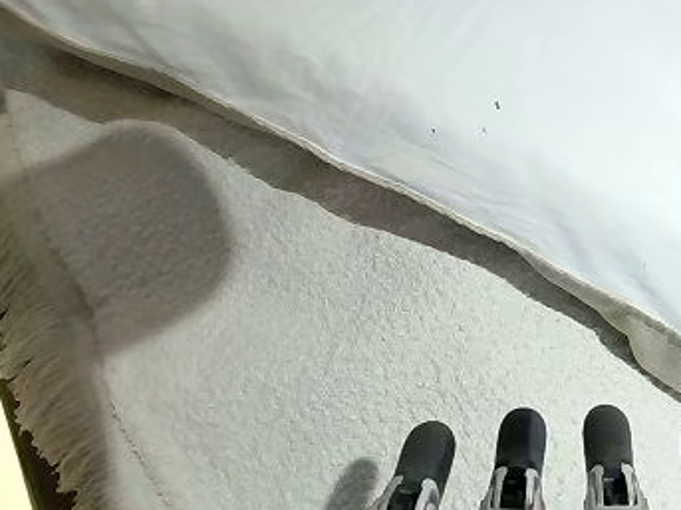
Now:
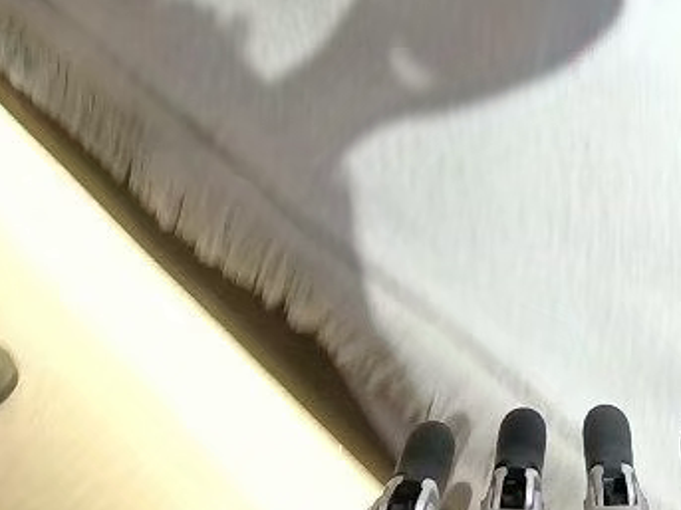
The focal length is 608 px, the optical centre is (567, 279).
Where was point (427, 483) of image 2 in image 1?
on the gripper
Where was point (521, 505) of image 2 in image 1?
on the gripper
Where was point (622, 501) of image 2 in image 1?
on the gripper
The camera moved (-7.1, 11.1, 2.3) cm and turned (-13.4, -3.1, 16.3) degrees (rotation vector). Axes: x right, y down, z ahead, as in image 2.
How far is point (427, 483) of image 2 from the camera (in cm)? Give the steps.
Same point in image 1: it moves with the camera, so can't triangulate
Depth by eye ≈ 12.8 cm
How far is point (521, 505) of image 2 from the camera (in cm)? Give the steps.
Same point in image 1: it moves with the camera, so can't triangulate
Depth by eye ≈ 12.7 cm
